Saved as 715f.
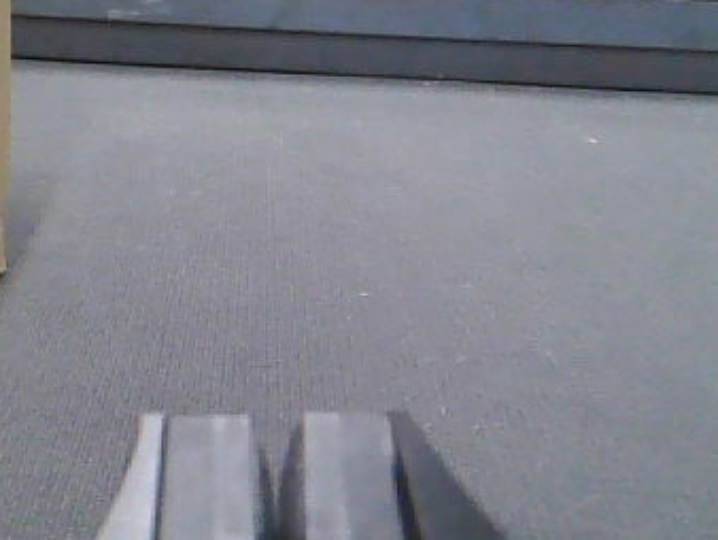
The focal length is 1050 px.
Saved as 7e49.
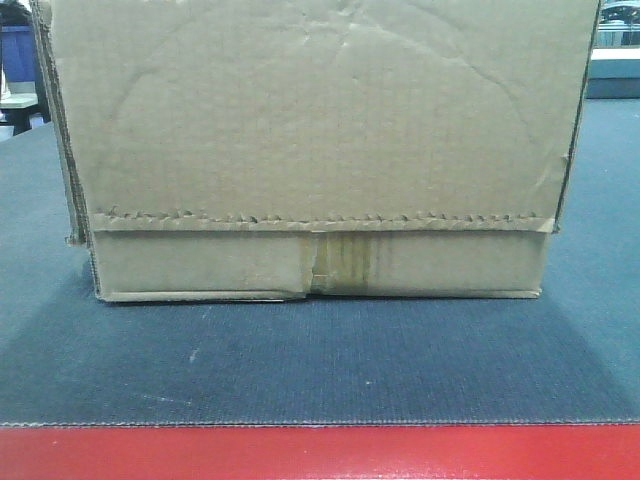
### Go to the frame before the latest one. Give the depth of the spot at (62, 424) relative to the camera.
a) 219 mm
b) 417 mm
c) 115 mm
b

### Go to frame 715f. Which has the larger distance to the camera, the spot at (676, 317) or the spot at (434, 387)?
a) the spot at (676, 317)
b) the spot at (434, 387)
a

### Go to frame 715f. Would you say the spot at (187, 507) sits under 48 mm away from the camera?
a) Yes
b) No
b

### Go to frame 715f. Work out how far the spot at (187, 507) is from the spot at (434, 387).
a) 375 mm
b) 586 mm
a

